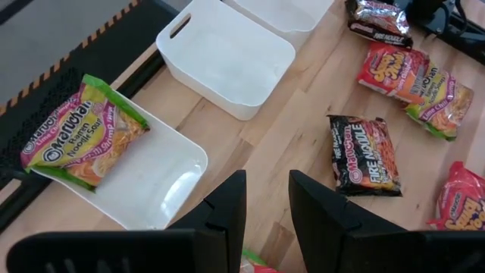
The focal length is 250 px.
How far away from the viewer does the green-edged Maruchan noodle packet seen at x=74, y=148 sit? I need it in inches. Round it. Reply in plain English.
In this image, the depth of the green-edged Maruchan noodle packet seen at x=74, y=148 is roughly 12 in.
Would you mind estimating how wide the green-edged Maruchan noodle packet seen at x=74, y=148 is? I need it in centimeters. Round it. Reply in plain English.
Measured across, the green-edged Maruchan noodle packet seen at x=74, y=148 comes to 14 cm.
